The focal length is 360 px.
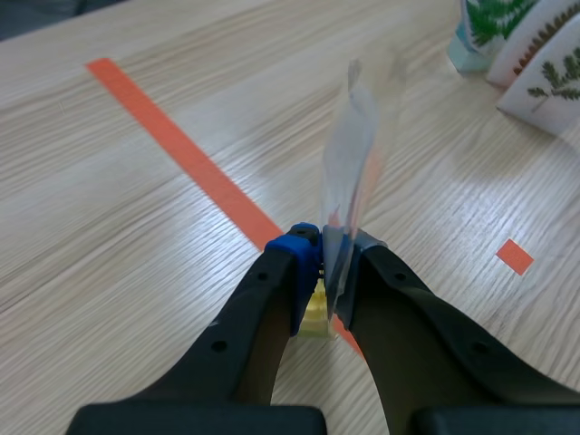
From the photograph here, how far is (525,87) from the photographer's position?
29.2cm

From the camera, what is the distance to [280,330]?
10.1 centimetres

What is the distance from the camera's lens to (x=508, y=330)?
210 mm

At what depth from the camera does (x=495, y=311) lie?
0.22 metres

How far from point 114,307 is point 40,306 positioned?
40 mm

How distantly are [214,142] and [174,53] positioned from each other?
11.2cm

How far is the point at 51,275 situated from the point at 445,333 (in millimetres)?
215

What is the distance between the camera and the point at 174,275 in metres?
0.21

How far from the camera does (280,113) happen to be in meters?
0.28

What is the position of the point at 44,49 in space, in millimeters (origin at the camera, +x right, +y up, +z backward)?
(-210, 149, -298)

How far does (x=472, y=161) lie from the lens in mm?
275

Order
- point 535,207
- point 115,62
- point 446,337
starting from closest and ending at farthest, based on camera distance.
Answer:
point 446,337, point 535,207, point 115,62

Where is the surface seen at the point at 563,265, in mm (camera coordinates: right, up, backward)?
(180, -28, -235)

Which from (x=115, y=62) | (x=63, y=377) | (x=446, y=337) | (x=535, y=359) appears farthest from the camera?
(x=115, y=62)

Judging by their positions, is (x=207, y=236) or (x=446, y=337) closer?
(x=446, y=337)

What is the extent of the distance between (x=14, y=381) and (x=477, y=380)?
0.21 metres

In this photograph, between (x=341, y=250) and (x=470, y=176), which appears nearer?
(x=341, y=250)

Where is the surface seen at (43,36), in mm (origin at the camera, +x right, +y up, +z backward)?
(-216, 164, -306)

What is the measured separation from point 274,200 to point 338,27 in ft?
0.71

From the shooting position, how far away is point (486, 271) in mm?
229

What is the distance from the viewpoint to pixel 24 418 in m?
0.17

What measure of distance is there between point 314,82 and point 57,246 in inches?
9.05
